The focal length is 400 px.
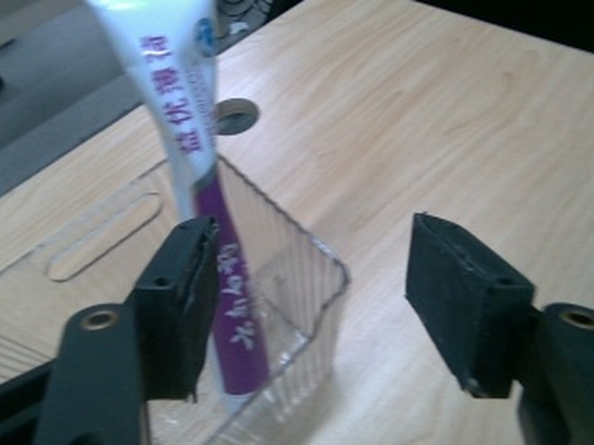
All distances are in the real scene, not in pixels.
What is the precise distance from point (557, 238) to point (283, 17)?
1.167 ft

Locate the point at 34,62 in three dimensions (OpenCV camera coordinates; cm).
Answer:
(-106.2, -65.0, 154.4)

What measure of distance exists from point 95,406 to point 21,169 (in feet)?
4.661

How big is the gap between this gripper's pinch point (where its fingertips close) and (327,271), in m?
0.041

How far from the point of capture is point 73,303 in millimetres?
168

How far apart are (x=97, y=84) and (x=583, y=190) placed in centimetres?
154.3

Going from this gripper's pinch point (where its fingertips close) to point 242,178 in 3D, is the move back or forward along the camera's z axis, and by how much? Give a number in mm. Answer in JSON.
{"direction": "forward", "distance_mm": 46}

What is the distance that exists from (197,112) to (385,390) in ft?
0.563

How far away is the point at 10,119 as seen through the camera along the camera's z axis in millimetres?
1335

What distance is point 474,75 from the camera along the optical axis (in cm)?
36.6

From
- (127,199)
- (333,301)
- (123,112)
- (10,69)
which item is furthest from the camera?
(10,69)

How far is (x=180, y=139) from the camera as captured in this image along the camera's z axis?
134 mm

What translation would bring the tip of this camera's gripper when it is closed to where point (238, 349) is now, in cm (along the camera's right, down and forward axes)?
(-2.9, 4.9, 6.0)

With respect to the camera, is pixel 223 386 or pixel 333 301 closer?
pixel 333 301

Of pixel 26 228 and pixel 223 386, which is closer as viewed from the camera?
pixel 223 386

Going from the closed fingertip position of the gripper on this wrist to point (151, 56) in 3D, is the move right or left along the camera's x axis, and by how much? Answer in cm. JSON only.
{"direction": "left", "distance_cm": 5.0}

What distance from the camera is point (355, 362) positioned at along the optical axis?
0.742 ft

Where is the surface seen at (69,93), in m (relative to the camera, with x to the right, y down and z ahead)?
(-0.827, -0.470, 1.401)

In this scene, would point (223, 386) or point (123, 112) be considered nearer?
point (223, 386)

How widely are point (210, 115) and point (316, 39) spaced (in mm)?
322

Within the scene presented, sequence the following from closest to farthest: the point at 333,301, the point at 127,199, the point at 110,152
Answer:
1. the point at 333,301
2. the point at 127,199
3. the point at 110,152

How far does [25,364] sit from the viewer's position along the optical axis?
0.142 meters

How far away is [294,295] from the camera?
20.4 cm

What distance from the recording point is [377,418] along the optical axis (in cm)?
20.9

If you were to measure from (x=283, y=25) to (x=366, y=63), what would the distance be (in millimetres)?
120

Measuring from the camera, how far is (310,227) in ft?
0.926

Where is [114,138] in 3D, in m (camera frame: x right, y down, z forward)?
(-0.165, -0.076, 0.351)
